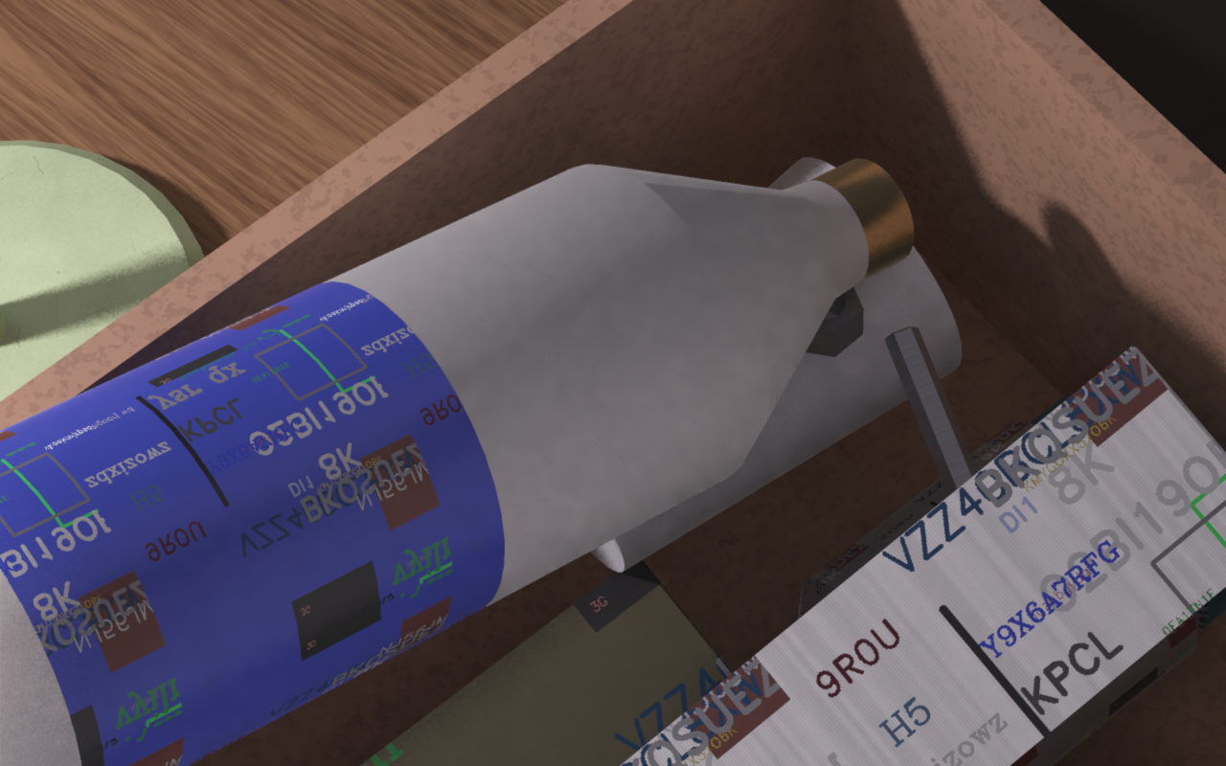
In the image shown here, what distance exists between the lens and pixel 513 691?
90.0cm

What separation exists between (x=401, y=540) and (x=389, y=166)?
0.434 feet

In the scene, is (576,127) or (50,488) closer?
(50,488)

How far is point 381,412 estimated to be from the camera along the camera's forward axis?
75.4cm

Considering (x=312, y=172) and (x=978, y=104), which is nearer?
(x=978, y=104)

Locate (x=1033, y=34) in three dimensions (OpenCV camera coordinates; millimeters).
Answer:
(108, -89, 849)

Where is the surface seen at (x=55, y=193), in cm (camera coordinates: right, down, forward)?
(-17.5, -5.9, 103.5)

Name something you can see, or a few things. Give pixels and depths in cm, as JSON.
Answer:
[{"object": "bottle", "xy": [401, 449], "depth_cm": 75.4}]

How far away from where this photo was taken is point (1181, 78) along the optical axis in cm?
126.5

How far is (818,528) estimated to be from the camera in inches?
38.36

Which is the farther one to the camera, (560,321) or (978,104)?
(978,104)

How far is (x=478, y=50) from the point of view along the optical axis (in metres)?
1.066

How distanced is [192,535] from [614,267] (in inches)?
5.04

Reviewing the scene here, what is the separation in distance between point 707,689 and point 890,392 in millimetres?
96

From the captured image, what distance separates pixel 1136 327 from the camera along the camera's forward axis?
0.905 metres

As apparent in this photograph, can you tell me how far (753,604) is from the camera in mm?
965

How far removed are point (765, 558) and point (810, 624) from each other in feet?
0.959

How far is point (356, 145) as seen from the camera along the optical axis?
1.054m
